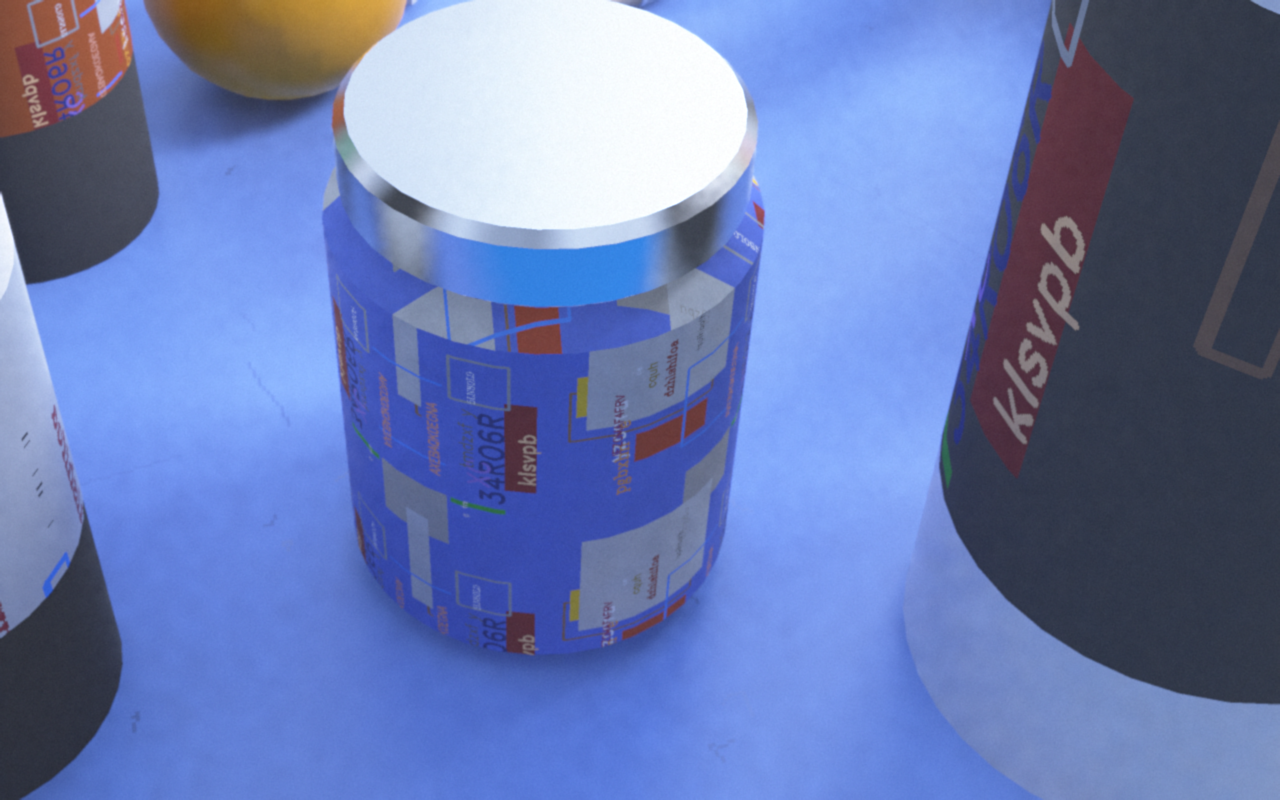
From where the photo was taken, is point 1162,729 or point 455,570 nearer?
point 1162,729

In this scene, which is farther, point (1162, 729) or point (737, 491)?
point (737, 491)

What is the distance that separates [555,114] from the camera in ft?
0.863

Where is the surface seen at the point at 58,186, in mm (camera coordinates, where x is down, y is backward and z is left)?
(-46, -365, 125)

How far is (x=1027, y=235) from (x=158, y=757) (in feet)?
0.560

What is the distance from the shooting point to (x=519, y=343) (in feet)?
0.833

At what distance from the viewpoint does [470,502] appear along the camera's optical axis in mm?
280

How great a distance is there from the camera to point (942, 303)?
1.278ft

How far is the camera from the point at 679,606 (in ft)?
1.035

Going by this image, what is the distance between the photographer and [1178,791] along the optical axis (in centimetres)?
28.3

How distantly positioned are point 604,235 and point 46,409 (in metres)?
0.089

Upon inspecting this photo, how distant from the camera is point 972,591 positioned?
0.286 meters

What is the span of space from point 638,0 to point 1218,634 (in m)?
0.272

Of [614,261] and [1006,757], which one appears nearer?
[614,261]

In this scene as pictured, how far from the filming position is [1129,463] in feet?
0.793

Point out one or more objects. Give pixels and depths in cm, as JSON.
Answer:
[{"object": "jar", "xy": [542, 315], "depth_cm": 25.4}]

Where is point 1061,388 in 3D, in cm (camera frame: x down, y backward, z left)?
(-0.2, -24.6, -6.1)

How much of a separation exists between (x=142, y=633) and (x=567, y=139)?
0.418ft
